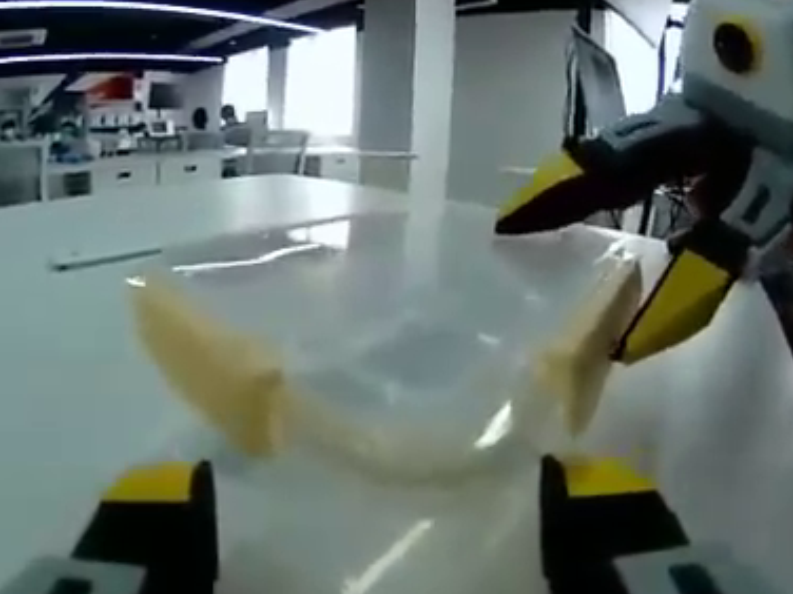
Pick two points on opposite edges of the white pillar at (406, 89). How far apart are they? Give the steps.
Actual span ≈ 105.7 cm
Opposite edges: (360, 87), (453, 93)
Apparent span = √((453 − 360)² + (93 − 87)²) = 93 px
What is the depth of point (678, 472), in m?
0.149
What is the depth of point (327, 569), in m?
0.116
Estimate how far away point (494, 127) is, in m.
4.979
